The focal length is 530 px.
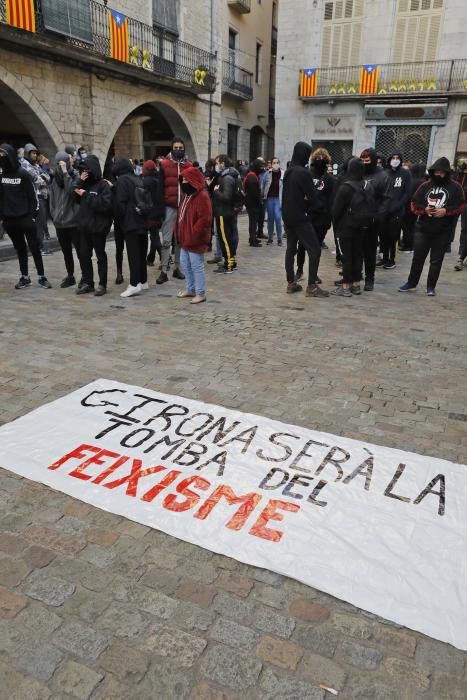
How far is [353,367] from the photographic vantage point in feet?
16.0

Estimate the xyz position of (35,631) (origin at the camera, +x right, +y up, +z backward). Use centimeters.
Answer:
(-78, -111, -209)

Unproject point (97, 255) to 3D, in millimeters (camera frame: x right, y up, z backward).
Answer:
(-1849, 1285, -7195)

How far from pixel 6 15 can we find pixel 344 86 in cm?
1590

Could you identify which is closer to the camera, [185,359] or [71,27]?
[185,359]

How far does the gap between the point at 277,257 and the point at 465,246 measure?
3.49 m

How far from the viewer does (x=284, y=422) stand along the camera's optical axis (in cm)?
376

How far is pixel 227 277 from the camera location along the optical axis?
8711 mm

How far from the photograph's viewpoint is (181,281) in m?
8.20

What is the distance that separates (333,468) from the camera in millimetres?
3172

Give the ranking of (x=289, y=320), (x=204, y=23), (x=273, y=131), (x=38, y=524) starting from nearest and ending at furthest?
(x=38, y=524)
(x=289, y=320)
(x=204, y=23)
(x=273, y=131)

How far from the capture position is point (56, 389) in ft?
14.0

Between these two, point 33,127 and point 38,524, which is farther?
point 33,127

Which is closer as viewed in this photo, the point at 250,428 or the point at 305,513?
the point at 305,513

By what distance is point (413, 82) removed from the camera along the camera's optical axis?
884 inches

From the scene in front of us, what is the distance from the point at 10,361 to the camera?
482cm

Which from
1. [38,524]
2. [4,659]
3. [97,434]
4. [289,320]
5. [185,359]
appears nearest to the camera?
[4,659]

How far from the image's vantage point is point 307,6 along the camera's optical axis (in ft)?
77.2

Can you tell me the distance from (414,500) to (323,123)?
24714 millimetres

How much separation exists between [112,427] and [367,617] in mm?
2079

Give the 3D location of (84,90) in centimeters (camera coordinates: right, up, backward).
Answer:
(-422, 735, -1499)

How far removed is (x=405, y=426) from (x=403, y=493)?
2.94 feet

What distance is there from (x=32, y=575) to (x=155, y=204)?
20.4ft
